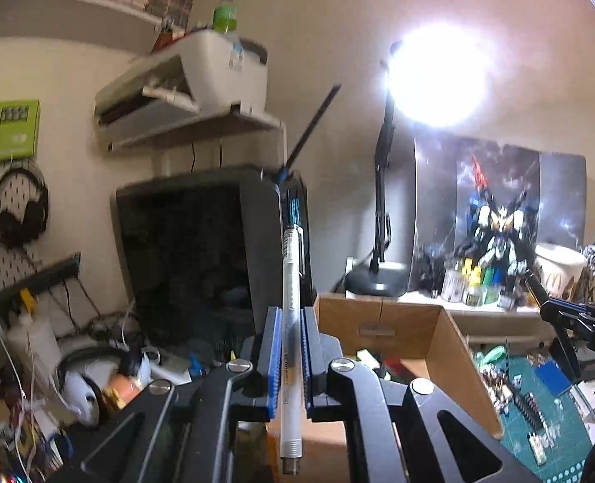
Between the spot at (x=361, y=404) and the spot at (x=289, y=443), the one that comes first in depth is the spot at (x=361, y=404).
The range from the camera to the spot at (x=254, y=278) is 49.5 centimetres.
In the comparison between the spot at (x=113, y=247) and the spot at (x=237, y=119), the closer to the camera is the spot at (x=237, y=119).
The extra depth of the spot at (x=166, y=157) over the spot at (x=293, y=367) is 68.4 centimetres.
